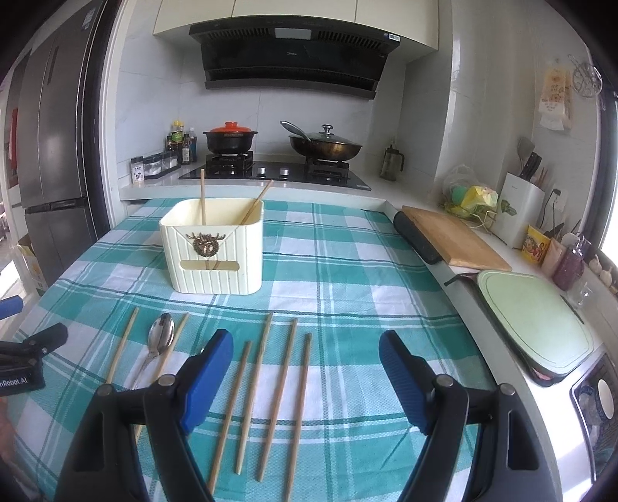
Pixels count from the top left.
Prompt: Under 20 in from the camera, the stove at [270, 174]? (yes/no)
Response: no

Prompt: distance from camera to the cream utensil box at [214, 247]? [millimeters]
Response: The camera is 328 mm from the cream utensil box at [214, 247].

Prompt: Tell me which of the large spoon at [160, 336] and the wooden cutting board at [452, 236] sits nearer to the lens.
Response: The closer one is the large spoon.

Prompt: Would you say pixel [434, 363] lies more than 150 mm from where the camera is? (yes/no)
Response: yes

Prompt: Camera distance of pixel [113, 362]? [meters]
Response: 0.226 m or so.

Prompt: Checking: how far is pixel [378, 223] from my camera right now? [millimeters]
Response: About 722 mm.

